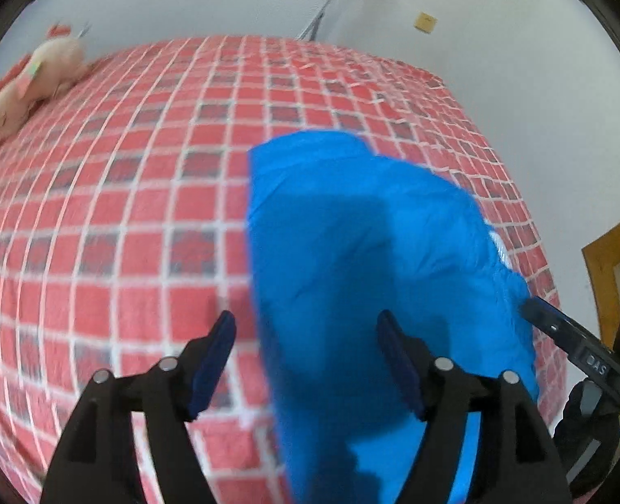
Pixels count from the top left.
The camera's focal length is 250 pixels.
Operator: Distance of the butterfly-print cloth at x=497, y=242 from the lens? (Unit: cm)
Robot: Not in the image
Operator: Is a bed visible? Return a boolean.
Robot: True
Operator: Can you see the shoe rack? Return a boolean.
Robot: False
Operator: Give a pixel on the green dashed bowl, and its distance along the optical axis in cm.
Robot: Not visible
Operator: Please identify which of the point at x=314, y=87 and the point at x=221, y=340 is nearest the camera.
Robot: The point at x=221, y=340
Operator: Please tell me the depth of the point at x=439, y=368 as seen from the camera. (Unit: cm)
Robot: About 7.1 cm
